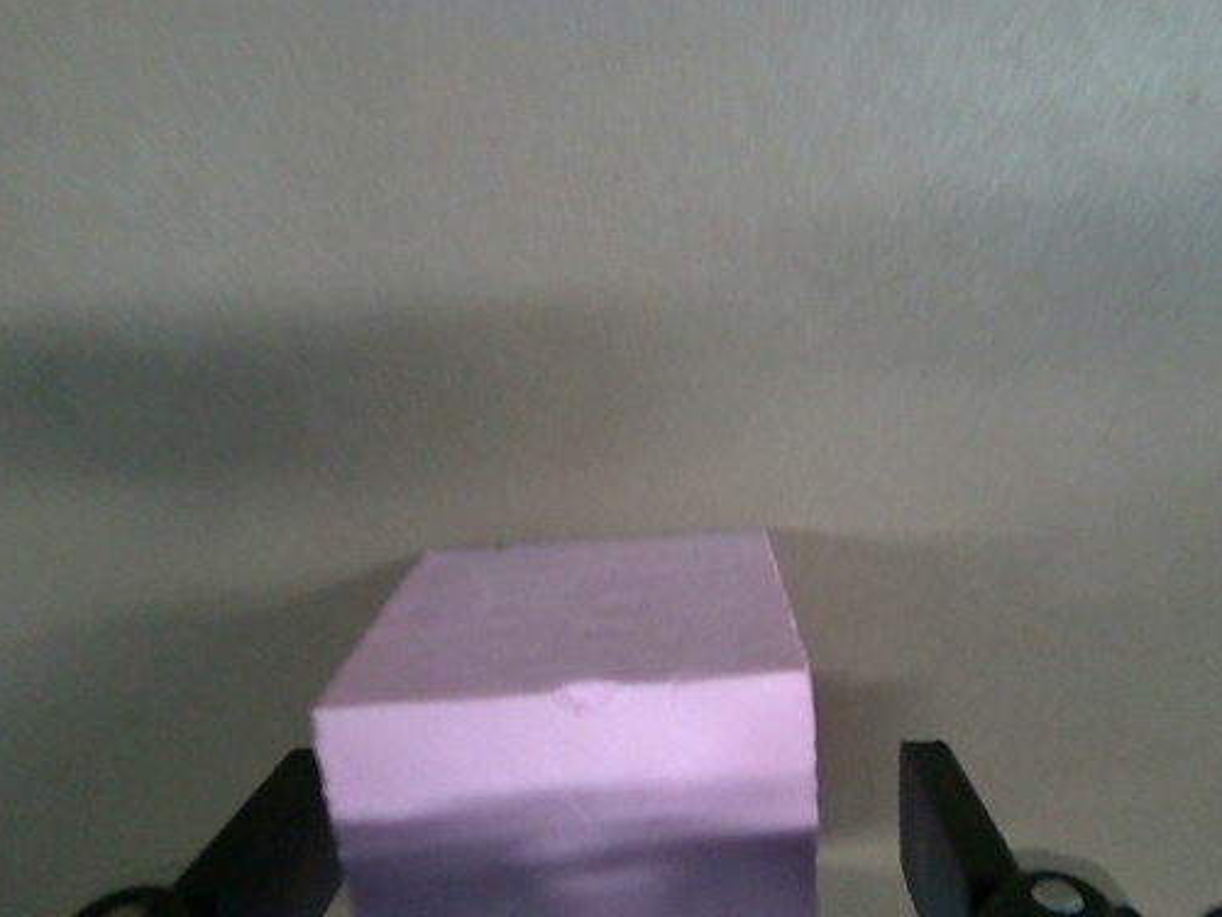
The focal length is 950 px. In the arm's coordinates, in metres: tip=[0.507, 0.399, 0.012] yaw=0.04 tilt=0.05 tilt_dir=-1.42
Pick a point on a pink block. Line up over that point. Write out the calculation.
Pink block: at (575, 656)
Going straight down, the gripper lands at: (625, 756)
Gap right in the picture ≈ -0.004 m
Gap up in the picture ≈ 0.032 m
Picture right, in the arm's axes = (cos(yaw), sin(yaw)) = (cos(0.04), sin(0.04)) = (0.999, 0.040)
Picture up, in the arm's axes = (-sin(yaw), cos(yaw)) = (-0.040, 0.999)
Move = gap right · picture right + gap up · picture up = -0.004 · (0.999, 0.040) + 0.032 · (-0.040, 0.999) = (-0.005, 0.032) m
New position = tip + move = (0.507, 0.399) + (-0.005, 0.032) = (0.502, 0.431) m
Length of the move = √((-0.005)² + 0.032²) = 0.032 m
Lined up before moving (within 0.02 m)? 0.032 ≥ 0.02, so no
